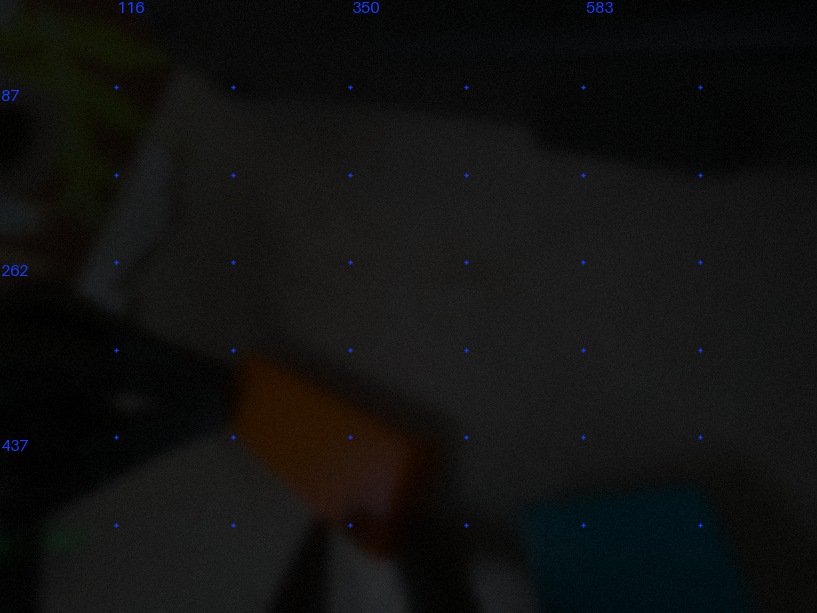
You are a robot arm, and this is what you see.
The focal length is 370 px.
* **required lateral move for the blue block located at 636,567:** Right.
